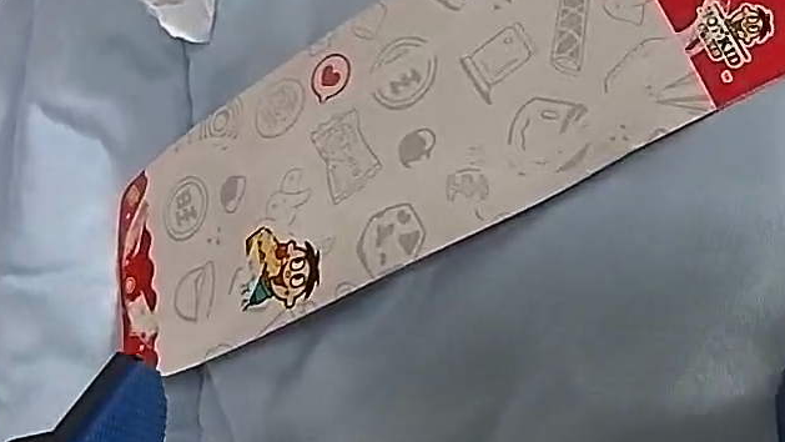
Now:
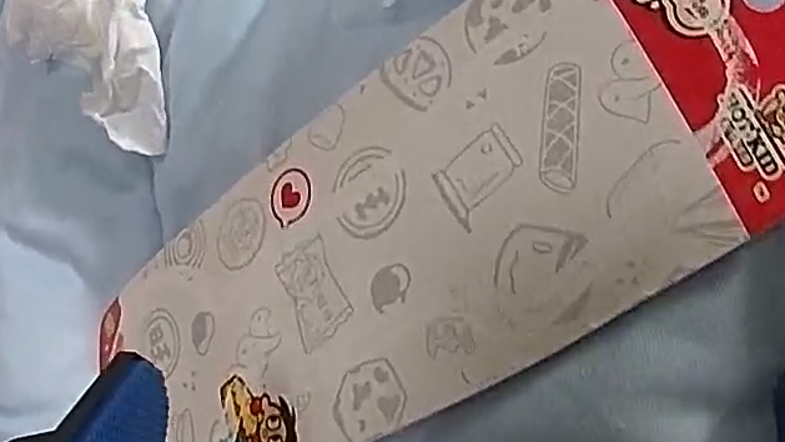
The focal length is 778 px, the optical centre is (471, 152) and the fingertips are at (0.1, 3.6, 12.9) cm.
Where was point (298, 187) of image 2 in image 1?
[338, 69]
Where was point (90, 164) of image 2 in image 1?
[130, 50]
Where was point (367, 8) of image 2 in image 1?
out of view
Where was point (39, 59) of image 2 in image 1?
out of view
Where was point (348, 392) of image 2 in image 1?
[372, 232]
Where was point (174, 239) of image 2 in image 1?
[209, 116]
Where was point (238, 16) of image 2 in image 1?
out of view
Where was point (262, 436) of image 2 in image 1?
[285, 276]
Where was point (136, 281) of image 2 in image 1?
[167, 155]
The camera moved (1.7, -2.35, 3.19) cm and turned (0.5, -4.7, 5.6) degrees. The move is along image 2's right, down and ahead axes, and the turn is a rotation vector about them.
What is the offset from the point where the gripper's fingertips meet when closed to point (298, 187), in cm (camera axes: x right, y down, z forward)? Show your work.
In image 1: (338, 69)
Lens distortion: small
With the camera's turn undone = (338, 69) rotated by (-0.5, 4.7, -5.6) degrees = (396, 87)
Shift in y = 87 − 187 = -100 px
Pixels from centre = 87 − 152 = -65 px
Depth = (focal length × move down − pixels from centre × move ahead) / shift = (778 × (-2.35) − (-65) × 3.19) / (-100) = (-1828.3 − (-207.35)) / (-100) = -1620.95 / (-100) = 16.2 cm
Right of the camera = (x − centre x) × depth / focal length = (298 − 471) × 16.2 / 778 = -3.6 cm
Down from the camera = (y − centre y) × depth / focal length = (187 − 152) × 16.2 / 778 = 0.7 cm
From the fingertips = (right, down, depth) − fingertips = (-3.6, 0.7, 16.2) − (0.1, 3.6, 12.9) = (-3.7, -2.9, 3.3) cm
Between the fingers? no
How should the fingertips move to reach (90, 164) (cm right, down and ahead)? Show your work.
In image 1: (130, 50)
Lens distortion: large, but it has little effect on this depth
With the camera's turn undone = (130, 50) rotated by (-0.5, 4.7, -5.6) degrees = (196, 90)
Shift in x = 196 − 90 = 106 px
Pixels from centre = 196 − 471 = -275 px
Depth = (focal length × move right − pixels from centre × move ahead) / shift = (778 × 1.7 − (-275) × 3.19) / 106 = (1322.6 − (-877.25)) / 106 = 2199.85 / 106 = 20.8 cm
Right of the camera ≈ -11.1 cm
Down from the camera ≈ 0.4 cm
From the fingertips = (right, down, depth) − fingertips = (-11.1, 0.4, 20.8) − (0.1, 3.6, 12.9) = (-11.2, -3.2, 7.9) cm
Between the fingers? no
